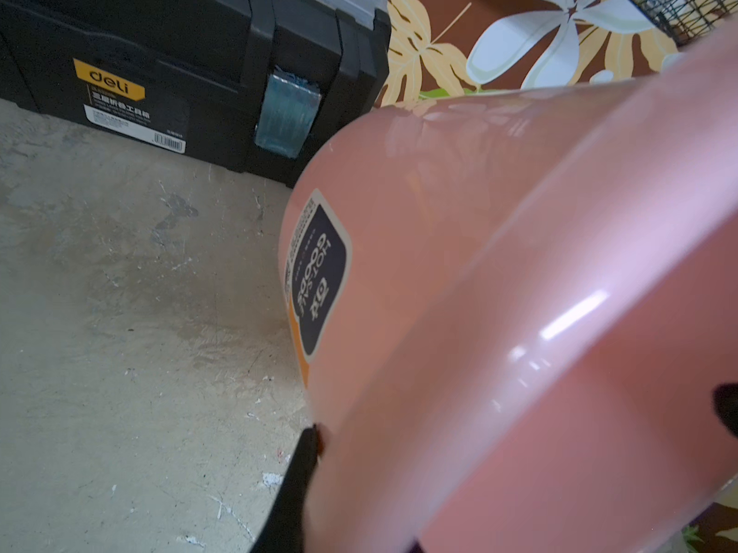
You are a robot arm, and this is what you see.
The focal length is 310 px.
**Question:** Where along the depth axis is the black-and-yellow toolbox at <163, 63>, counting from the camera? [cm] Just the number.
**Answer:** 22.3

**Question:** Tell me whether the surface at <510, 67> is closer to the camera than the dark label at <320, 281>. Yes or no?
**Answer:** no

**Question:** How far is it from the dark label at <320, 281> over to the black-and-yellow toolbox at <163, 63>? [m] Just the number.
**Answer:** 0.251

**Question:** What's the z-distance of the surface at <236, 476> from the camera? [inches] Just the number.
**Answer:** 10.0

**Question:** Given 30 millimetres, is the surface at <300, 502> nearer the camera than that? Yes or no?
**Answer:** no

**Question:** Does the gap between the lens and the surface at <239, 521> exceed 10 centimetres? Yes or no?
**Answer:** yes

